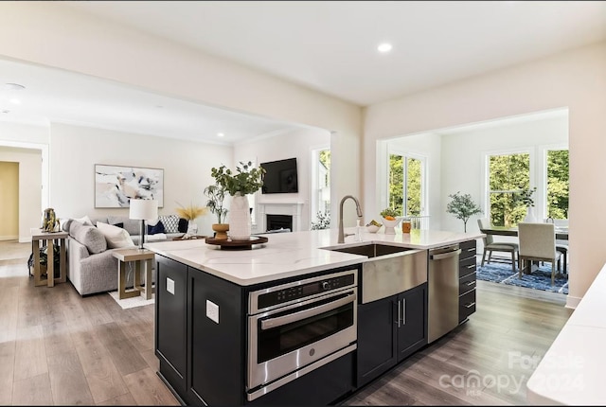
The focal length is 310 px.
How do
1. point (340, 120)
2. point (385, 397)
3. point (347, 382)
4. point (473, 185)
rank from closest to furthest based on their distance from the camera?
point (385, 397) < point (347, 382) < point (340, 120) < point (473, 185)

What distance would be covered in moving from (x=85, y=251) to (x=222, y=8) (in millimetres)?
4152

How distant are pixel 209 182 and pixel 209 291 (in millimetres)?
6760

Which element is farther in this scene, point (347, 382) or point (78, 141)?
point (78, 141)

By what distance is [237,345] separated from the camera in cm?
131

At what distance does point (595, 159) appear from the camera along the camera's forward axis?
9.68 ft

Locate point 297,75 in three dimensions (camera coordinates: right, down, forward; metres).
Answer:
(-0.04, -1.06, 2.54)

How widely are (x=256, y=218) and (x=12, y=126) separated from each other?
5.21 m

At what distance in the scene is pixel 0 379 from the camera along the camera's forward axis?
5.81 feet

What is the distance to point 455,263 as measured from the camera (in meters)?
2.62

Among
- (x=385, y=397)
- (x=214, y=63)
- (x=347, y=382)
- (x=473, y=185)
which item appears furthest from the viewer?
(x=473, y=185)

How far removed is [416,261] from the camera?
2197mm

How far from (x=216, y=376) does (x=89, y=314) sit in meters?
2.42

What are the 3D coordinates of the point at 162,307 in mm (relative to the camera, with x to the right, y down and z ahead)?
(-902, 665, 1963)

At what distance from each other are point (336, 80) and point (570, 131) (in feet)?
7.87

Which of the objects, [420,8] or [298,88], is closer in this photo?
[420,8]

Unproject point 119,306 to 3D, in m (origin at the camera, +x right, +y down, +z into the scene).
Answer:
(-2.01, 1.13, 3.35)

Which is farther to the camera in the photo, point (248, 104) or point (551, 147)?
point (551, 147)

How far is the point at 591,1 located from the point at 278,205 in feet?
21.5

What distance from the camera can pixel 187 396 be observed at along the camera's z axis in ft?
5.46

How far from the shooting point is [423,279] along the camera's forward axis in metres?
2.27

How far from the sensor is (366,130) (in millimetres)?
5039

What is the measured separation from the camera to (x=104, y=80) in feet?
7.70
